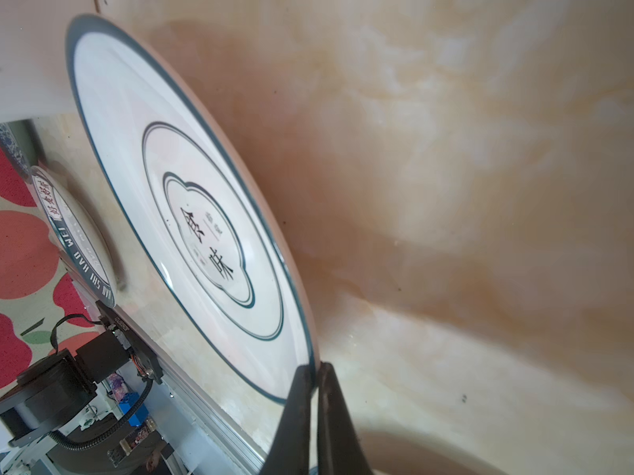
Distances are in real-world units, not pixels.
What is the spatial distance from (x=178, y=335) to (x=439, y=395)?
277 mm

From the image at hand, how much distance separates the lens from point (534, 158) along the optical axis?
0.198ft

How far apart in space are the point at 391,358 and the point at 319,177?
0.255 ft

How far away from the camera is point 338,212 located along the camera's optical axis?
0.320 feet

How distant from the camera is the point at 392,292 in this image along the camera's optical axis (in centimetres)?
10.0

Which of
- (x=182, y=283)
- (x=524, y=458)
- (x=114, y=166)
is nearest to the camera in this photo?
(x=524, y=458)

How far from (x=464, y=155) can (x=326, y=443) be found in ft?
0.24

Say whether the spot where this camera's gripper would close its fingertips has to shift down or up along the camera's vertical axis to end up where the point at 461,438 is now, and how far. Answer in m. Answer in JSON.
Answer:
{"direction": "down", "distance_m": 0.030}

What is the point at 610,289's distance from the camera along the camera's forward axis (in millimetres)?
63

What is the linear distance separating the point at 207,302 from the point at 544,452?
0.18m

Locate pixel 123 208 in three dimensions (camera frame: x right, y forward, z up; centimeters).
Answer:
(-14.4, 19.5, 2.0)

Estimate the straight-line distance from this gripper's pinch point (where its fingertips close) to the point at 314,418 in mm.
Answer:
81

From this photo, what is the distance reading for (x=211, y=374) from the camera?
0.28 meters

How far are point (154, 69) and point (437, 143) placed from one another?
0.08m

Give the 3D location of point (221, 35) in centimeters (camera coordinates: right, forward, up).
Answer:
(-3.5, 9.4, 6.9)

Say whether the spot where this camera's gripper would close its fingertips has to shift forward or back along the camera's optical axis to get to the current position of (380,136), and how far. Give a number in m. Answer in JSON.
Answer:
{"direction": "back", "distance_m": 0.019}

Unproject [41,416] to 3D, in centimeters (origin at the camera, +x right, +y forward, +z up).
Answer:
(-36.4, 35.5, -22.1)

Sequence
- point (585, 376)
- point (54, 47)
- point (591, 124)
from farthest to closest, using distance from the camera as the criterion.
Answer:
point (54, 47)
point (585, 376)
point (591, 124)

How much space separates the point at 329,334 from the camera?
0.438 ft

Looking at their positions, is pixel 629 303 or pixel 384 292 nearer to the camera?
pixel 629 303

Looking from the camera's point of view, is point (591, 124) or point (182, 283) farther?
point (182, 283)

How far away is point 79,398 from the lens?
0.38 m

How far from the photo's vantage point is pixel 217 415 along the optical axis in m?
0.33

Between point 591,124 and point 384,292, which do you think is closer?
point 591,124

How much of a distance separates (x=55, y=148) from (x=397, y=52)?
375 mm

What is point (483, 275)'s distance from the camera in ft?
0.26

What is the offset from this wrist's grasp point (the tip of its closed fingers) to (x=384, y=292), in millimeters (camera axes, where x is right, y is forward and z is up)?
(28, 7, 27)
